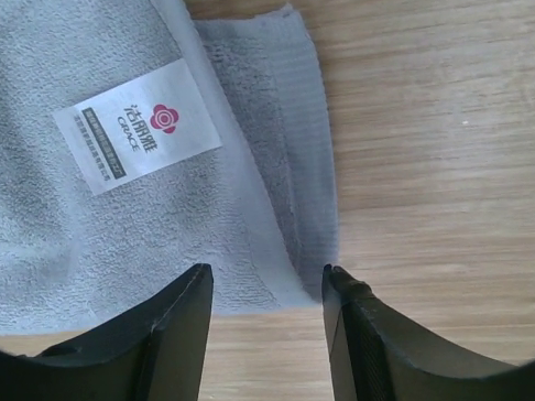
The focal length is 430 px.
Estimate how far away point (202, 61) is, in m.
0.13
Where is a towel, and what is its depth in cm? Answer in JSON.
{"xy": [28, 253], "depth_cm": 17.1}
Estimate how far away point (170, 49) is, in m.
0.14
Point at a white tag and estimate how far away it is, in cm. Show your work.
Position in the image: (148, 123)
Edges: (119, 86), (155, 170)
Apparent size = √((155 - 119)² + (170 - 86)²) = 91 px
Real size ≈ 3.0 cm
Distance from the camera = focal length · real size / apparent size = 430 · 3.0 / 91 = 14.2 cm
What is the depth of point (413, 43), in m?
0.13
